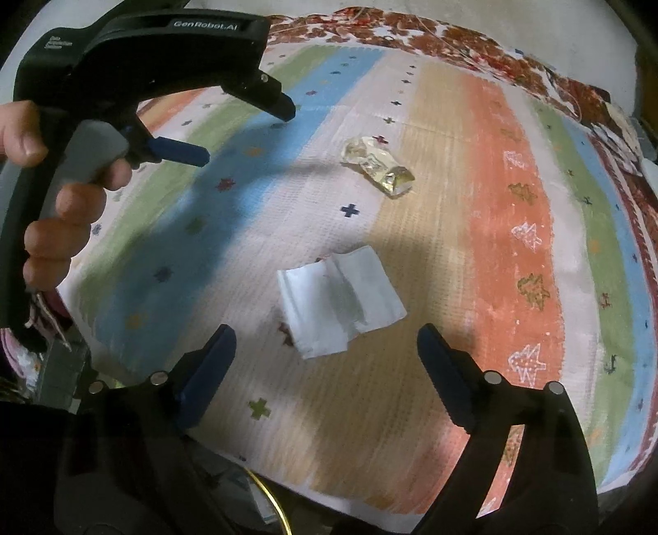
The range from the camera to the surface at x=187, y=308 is 18 centimeters.
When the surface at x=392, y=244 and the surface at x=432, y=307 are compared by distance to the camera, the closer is the surface at x=432, y=307.
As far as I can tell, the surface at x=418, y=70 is 41 centimeters from the camera.
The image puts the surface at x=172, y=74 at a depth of 8 centimeters.
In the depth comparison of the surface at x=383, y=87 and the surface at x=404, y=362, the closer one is the surface at x=404, y=362.
